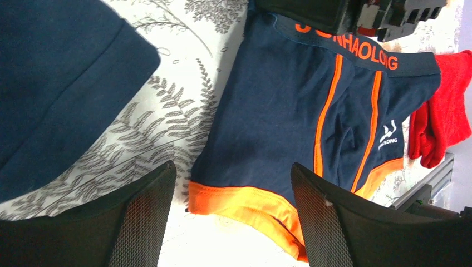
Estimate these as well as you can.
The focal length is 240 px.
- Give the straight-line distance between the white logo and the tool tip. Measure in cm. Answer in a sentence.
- The distance separating the white logo from the fingertips is 26.6 centimetres.
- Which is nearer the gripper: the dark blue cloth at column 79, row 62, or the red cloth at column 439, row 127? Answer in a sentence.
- Given the dark blue cloth at column 79, row 62 and the red cloth at column 439, row 127, the closer one to the gripper is the dark blue cloth.
